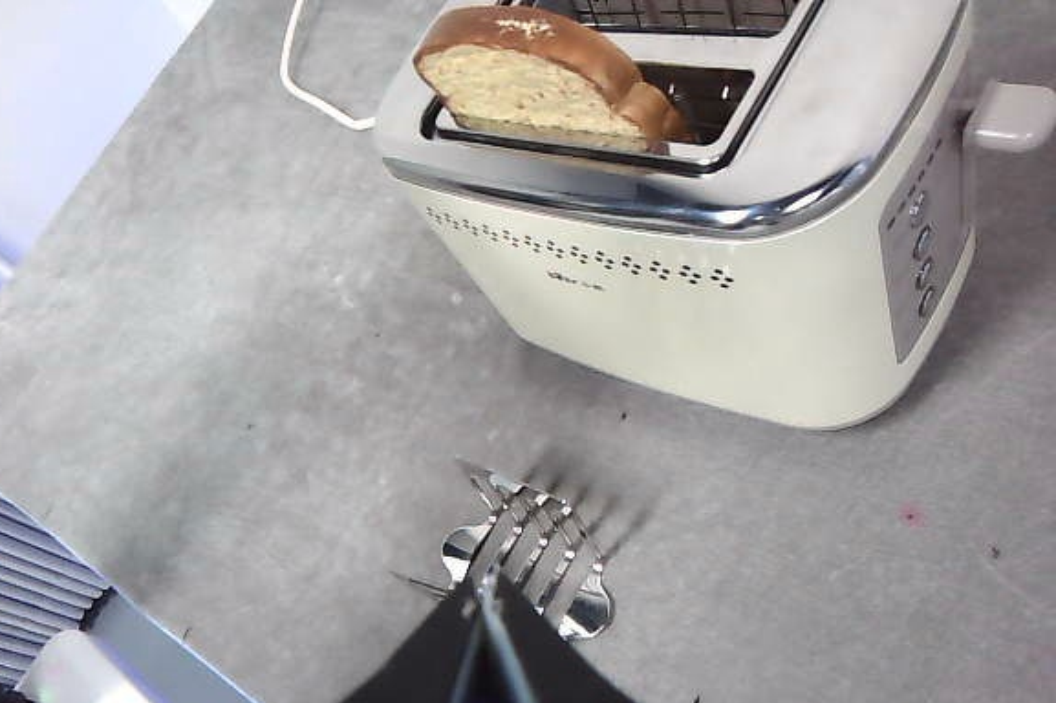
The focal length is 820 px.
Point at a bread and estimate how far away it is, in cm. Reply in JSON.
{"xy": [526, 72], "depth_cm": 31.6}
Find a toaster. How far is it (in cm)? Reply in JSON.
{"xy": [769, 266], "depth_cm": 30.1}
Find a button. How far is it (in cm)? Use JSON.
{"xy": [919, 205], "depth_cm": 31.4}
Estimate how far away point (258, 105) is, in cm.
83.6
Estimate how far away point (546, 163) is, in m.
0.337
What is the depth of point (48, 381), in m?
0.786
